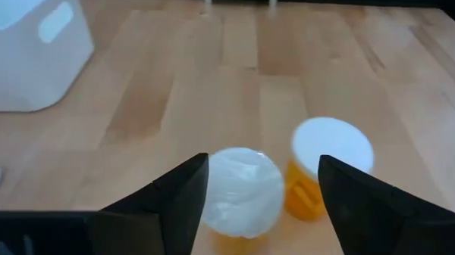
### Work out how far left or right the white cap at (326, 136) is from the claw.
3.7 cm right

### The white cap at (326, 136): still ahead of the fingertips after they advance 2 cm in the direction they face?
yes

